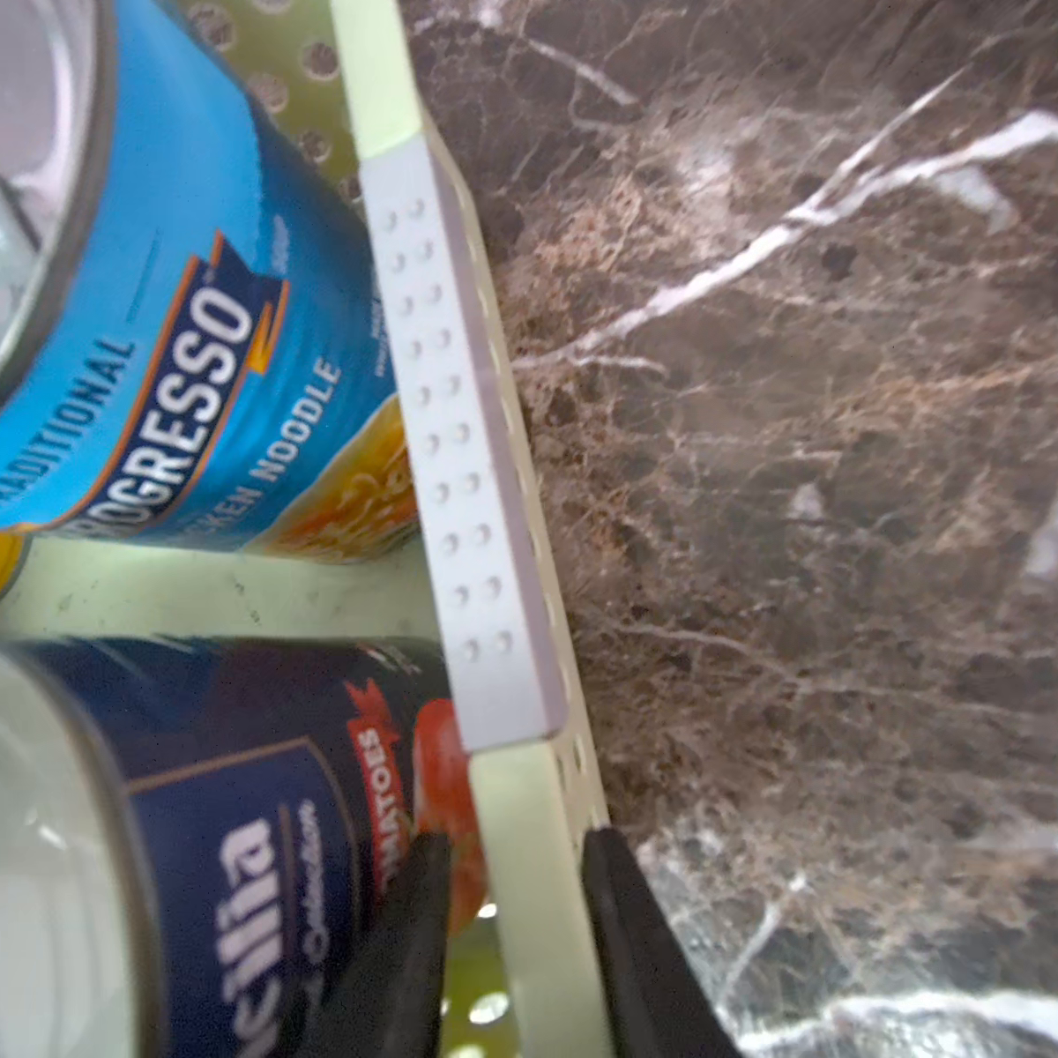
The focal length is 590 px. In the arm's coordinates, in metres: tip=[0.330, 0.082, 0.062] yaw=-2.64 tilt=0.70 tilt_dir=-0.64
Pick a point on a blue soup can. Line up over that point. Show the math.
Blue soup can: pixel (36, 302)
Where the gripper would land: (588, 787)
Error right in the image ≈ -0.037 m
Error up in the image ≈ 0.068 m
Image right, in the arm's axes = (cos(yaw), sin(yaw)) = (cos(-2.64), sin(-2.64)) = (-0.877, -0.481)
Image up, in the arm's axes = (-sin(yaw), cos(yaw)) = (0.481, -0.877)
Move = error right · image right + error up · image up = -0.037 · (-0.877, -0.481) + 0.068 · (0.481, -0.877) = (0.065, -0.042) m
New position = tip + move = (0.330, 0.082) + (0.065, -0.042) = (0.395, 0.040) m
Distance to move = √(0.065² + (-0.042)²) = 0.077 m
Lined up to begin with (within 0.02 m)? 0.077 ≥ 0.02, so no
